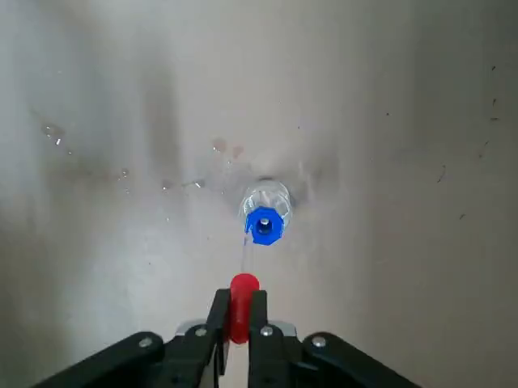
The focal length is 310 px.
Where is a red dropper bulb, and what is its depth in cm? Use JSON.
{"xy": [243, 293], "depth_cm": 15.1}
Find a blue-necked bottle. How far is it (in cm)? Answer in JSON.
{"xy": [265, 224], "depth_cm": 30.1}
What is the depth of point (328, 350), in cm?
9.6
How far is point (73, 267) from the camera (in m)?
0.432
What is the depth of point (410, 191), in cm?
37.9
